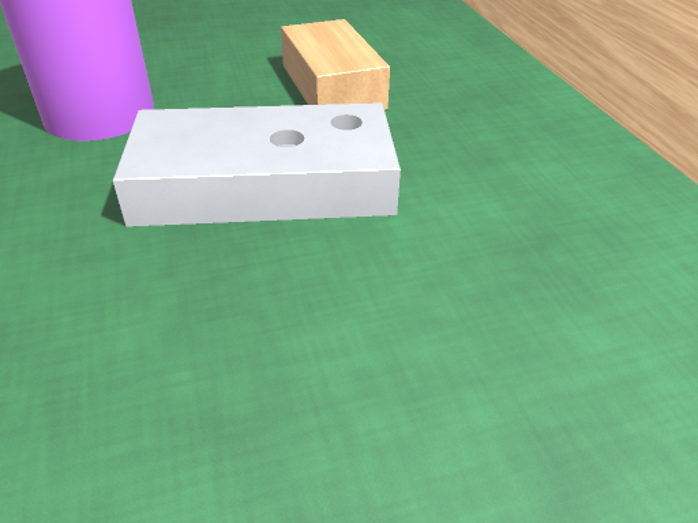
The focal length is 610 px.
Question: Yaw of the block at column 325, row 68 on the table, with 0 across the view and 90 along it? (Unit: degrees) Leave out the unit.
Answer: 71

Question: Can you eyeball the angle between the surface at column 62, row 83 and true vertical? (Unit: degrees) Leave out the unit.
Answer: 0

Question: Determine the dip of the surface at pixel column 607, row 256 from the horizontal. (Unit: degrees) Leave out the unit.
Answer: 0

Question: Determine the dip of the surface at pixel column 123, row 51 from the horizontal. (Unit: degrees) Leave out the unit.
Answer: 90

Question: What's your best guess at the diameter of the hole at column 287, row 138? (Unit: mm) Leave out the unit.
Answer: 17

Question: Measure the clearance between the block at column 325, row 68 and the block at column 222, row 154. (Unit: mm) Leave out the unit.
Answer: 32

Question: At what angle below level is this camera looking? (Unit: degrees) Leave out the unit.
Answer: 41

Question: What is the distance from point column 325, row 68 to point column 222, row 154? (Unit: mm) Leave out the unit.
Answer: 106

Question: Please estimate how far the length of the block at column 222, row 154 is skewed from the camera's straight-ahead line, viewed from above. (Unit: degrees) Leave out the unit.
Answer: 85

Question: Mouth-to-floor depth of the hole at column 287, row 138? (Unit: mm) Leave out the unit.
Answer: 8

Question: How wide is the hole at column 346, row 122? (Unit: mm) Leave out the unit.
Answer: 17

